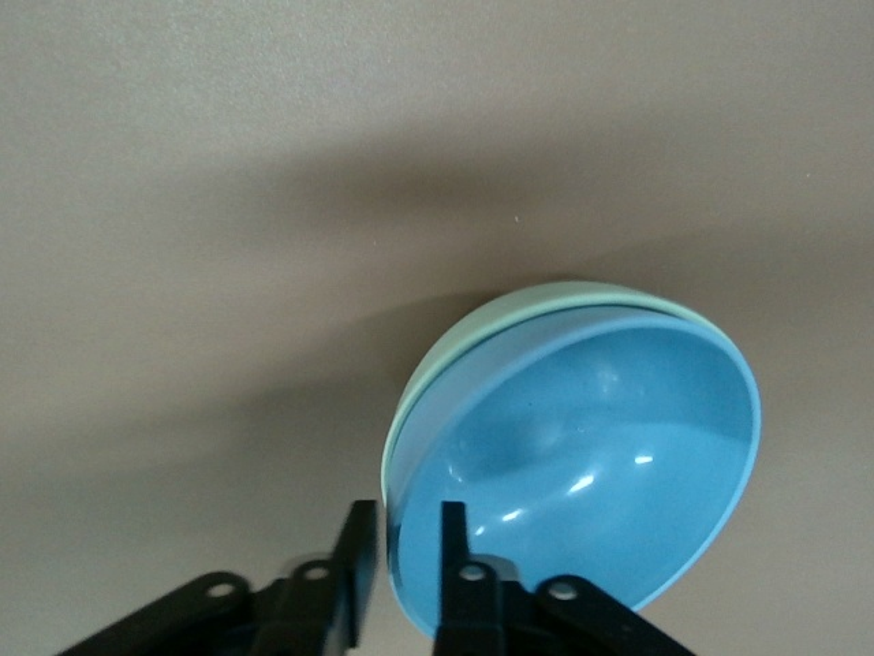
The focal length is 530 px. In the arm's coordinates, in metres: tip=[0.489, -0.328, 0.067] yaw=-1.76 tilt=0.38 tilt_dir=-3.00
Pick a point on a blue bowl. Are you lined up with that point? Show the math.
Blue bowl: pixel (593, 431)
Where the gripper would land: (408, 534)
Offset right in the image: about 0.076 m
Offset up in the image: about 0.001 m
Image right, in the arm's axes = (cos(yaw), sin(yaw)) = (cos(-1.76), sin(-1.76)) = (-0.188, -0.982)
Image up, in the arm's axes = (-sin(yaw), cos(yaw)) = (0.982, -0.188)
Move = offset right * image right + offset up * image up = 0.076 * (-0.188, -0.982) + 0.001 * (0.982, -0.188) = (-0.013, -0.075) m
Target = tip + move = (0.489, -0.328) + (-0.013, -0.075) = (0.476, -0.403) m
Distance to move = sqrt((-0.013)^2 + (-0.075)^2) = 0.076 m
Lined up (within 0.02 m)? 0.076 >= 0.02, so no
